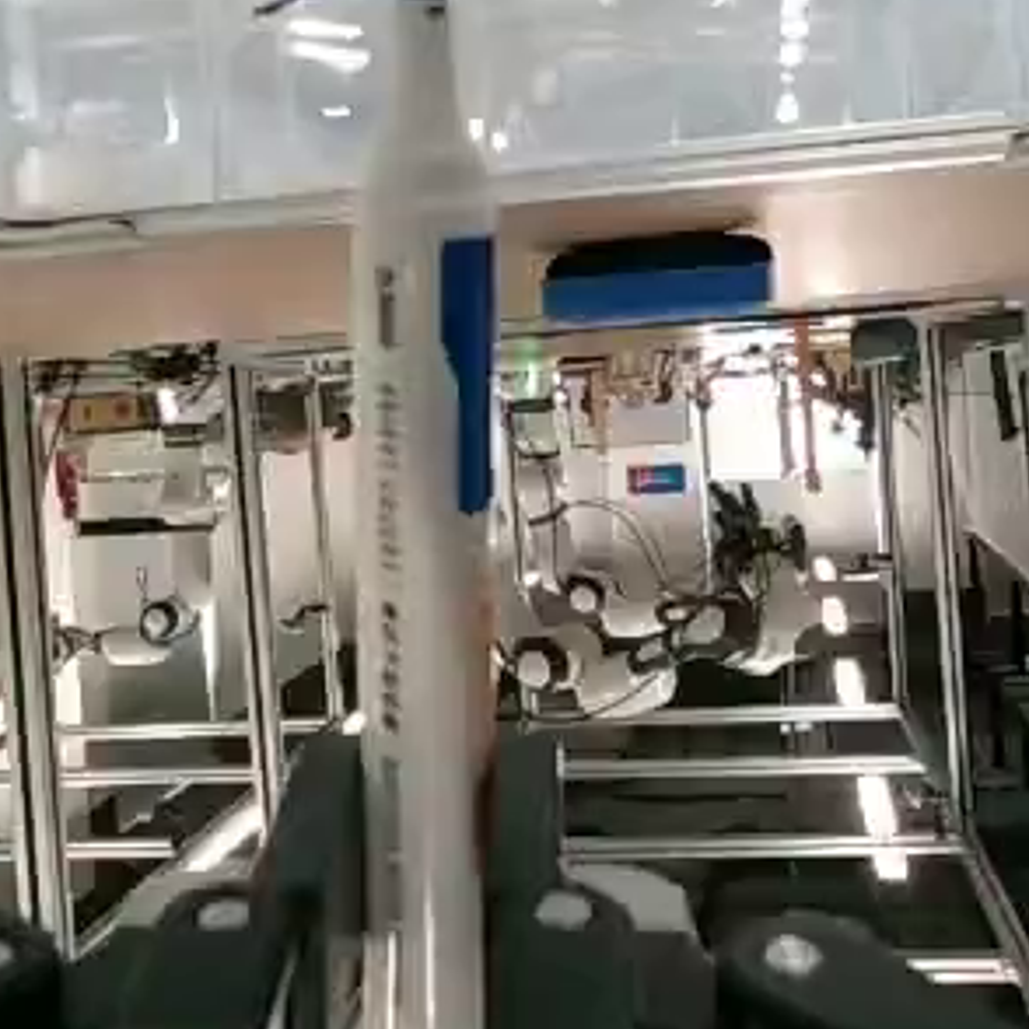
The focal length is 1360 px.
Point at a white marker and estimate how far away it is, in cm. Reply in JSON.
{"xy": [425, 211], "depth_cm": 13.0}
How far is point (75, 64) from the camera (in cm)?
18.5
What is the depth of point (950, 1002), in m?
0.097
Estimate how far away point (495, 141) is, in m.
0.261
